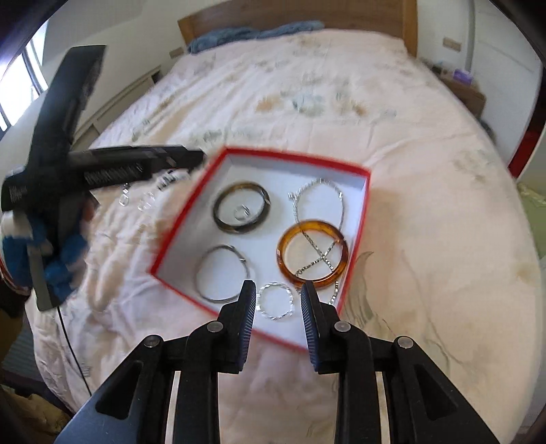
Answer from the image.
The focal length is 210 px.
Measure the cream bedspread at (341, 113) to the point at (323, 198), straight line. Tell me briefly.
About 22.4 cm apart.

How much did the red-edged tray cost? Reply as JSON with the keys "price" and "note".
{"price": null, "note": "The photo can't show what the tray cost."}

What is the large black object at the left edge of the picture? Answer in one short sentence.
It is a black gripper-like device with two prongs.

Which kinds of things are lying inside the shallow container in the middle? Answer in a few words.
Bangles, rings and chain necklaces

Is the separation between the cream bedspread at (341, 113) and the camera under 20 cm? Write 1 for yes and 0 for no.
0

I'd like to know how much farther the point at (130, 88) is than the point at (422, 386) from where the camera is. Tell me briefly.
By about 117.4 cm.

